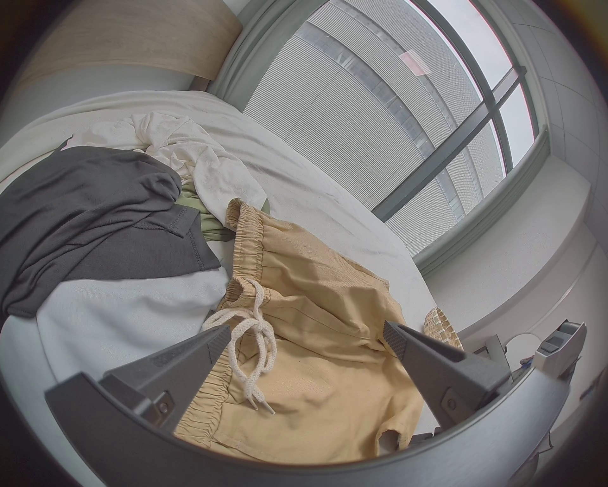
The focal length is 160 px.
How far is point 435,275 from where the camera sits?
1.535m

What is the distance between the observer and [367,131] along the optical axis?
3.325 feet

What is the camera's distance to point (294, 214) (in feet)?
1.235

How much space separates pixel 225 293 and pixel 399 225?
168.2 centimetres

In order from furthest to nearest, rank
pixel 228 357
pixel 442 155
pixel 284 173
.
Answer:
pixel 442 155 > pixel 284 173 > pixel 228 357

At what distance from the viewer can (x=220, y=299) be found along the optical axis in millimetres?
142

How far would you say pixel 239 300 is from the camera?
0.136m

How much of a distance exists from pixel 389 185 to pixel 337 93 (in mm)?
851

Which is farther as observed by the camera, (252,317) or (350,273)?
(350,273)

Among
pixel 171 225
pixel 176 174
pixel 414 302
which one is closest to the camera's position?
pixel 171 225

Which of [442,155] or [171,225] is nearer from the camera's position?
[171,225]

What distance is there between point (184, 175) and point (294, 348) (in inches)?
10.53

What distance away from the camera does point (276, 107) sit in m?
0.881

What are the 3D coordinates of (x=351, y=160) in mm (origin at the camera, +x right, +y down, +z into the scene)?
(370, -640, 1162)

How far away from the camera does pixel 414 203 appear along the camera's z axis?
1.300m

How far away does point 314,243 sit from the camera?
0.652 ft

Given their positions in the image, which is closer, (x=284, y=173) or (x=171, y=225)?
(x=171, y=225)

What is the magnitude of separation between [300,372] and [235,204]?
0.737 feet

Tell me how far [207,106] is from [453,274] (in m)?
2.407

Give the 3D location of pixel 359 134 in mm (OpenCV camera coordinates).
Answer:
(415, -800, 1035)

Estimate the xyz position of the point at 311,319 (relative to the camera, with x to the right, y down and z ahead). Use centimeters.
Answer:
(0.9, 8.3, 16.8)

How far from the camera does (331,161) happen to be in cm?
115.4

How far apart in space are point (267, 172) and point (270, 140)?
0.397 metres
